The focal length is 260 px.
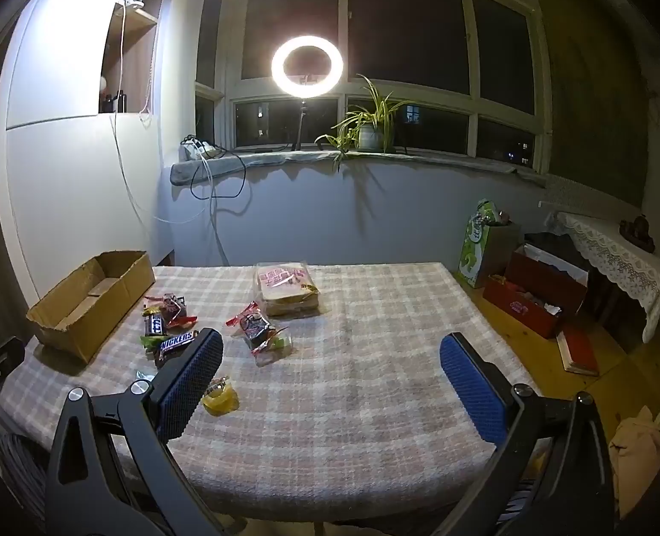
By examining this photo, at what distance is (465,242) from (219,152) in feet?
3.21

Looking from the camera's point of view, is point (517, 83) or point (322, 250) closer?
point (322, 250)

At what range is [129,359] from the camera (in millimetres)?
262

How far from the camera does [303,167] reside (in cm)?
79.7

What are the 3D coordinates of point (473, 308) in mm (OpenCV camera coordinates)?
(232, 66, 379)

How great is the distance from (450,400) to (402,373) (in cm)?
6.6

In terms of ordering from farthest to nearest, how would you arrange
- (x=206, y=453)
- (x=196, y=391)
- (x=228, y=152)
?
(x=228, y=152), (x=206, y=453), (x=196, y=391)

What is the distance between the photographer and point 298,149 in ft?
2.90

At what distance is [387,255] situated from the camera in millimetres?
941

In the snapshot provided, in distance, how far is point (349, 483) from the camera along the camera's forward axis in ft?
0.54

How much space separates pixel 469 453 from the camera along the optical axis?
176 mm

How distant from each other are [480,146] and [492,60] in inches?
27.69

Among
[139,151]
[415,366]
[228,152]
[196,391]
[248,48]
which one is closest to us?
[196,391]

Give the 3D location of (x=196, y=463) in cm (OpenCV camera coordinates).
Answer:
(-11.9, 17.8, 16.6)

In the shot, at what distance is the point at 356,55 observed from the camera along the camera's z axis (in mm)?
1191

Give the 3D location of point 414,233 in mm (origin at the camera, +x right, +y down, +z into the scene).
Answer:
(305, -124, 909)

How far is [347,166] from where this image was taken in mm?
803

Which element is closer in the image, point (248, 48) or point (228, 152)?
point (228, 152)

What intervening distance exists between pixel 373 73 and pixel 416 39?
1.361ft

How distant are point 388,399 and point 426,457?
7.8cm

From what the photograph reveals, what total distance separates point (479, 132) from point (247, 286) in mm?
1773

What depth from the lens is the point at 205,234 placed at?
2.885 feet

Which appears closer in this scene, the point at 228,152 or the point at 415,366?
the point at 415,366
